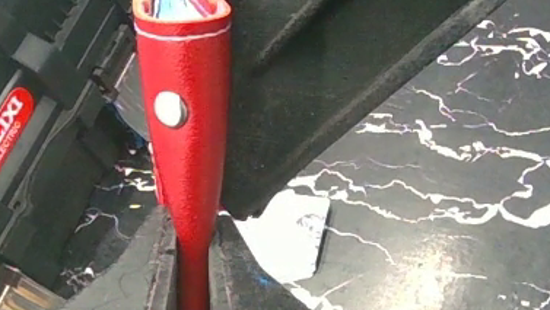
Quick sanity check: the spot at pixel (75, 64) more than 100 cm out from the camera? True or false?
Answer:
false
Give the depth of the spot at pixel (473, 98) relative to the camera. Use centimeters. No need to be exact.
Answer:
51 cm
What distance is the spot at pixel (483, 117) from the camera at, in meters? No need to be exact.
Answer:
0.50 m
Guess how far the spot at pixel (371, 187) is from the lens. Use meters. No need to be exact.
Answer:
0.49 m
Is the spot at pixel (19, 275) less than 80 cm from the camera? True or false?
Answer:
true
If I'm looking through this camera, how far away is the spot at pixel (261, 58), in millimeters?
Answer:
139 mm
